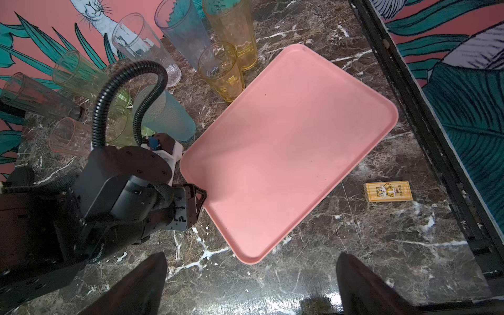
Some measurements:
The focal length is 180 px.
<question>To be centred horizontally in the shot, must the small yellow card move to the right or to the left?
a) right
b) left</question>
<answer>b</answer>
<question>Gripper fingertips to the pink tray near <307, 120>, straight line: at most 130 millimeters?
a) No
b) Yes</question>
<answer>a</answer>
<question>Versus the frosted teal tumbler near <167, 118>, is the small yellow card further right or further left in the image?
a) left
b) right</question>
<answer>b</answer>
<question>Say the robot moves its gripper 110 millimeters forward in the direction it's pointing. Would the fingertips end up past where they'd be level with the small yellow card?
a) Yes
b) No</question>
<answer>b</answer>
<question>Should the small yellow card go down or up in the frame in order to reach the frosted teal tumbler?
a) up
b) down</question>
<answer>a</answer>
